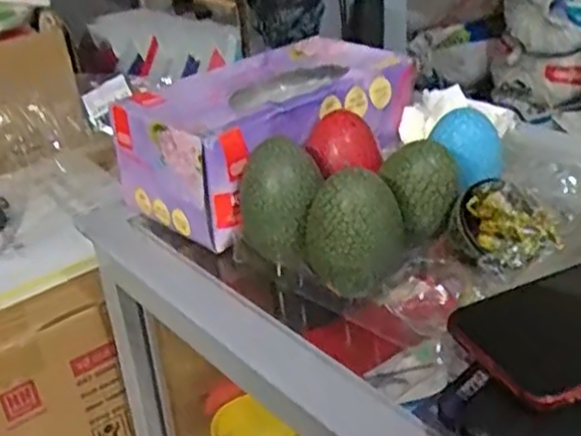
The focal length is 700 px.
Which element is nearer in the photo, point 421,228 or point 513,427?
point 513,427

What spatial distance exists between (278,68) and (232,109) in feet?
0.37

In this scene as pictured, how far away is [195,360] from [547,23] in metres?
1.60

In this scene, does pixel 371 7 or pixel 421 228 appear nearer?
pixel 421 228

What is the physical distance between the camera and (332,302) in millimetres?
458

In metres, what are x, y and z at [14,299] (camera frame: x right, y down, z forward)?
(-0.263, 0.077, 0.672)

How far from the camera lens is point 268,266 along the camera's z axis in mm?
485

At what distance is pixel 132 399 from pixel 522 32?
165.5cm

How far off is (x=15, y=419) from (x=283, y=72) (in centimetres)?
39.6

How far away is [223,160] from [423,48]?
73.62 inches

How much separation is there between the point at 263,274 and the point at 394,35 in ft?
1.39

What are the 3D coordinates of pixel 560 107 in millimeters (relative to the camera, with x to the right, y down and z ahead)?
(811, -333, 2080)

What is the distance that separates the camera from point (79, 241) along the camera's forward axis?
0.76m

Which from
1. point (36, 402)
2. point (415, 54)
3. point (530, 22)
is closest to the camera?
point (36, 402)

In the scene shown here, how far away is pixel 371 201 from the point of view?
40.7cm

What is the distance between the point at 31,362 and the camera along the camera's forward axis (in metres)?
0.63

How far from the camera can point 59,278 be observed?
2.275 ft

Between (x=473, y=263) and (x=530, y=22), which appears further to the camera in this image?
(x=530, y=22)

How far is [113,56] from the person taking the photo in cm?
107.5

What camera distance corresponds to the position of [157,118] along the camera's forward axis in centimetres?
51.5

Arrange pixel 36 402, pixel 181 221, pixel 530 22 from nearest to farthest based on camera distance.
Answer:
pixel 181 221, pixel 36 402, pixel 530 22

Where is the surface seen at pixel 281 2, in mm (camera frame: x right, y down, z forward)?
(-9, -204, 662)

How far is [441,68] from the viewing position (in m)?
2.19
